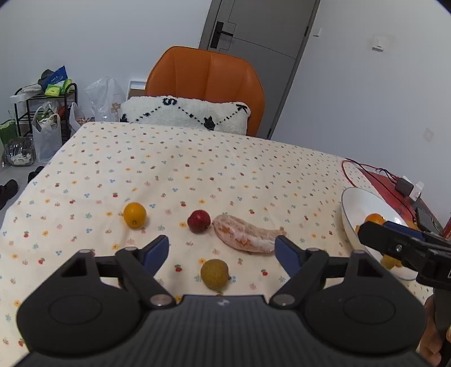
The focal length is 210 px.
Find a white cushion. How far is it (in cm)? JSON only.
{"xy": [183, 112], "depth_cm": 66.1}
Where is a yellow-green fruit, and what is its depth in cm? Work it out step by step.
Location: (214, 274)
Edges: (200, 269), (229, 279)
Size in pixels = sqrt((229 - 200)**2 + (279 - 269)**2) = 31 px
Physical size ~ 2.7 cm
Distance = focal length * physical size / size in pixels = 210 * 2.7 / 31 = 18.3 cm
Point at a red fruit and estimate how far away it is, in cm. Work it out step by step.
Location: (199, 221)
Edges: (190, 230), (207, 213)
Size in pixels = sqrt((207 - 190)**2 + (230 - 213)**2) = 24 px
Physical size ~ 2.6 cm
Distance = focal length * physical size / size in pixels = 210 * 2.6 / 24 = 22.8 cm
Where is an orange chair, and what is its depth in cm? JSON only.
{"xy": [206, 85], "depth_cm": 78.1}
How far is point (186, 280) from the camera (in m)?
0.176
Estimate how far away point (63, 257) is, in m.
0.149
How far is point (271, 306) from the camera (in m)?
0.057
